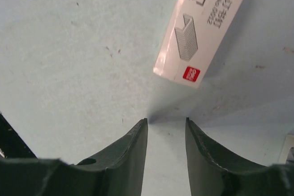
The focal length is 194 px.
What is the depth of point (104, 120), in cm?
16.1
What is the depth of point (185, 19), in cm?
9.9
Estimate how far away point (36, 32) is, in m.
0.132
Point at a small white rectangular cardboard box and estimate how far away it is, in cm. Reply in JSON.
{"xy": [198, 36], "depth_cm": 10.2}
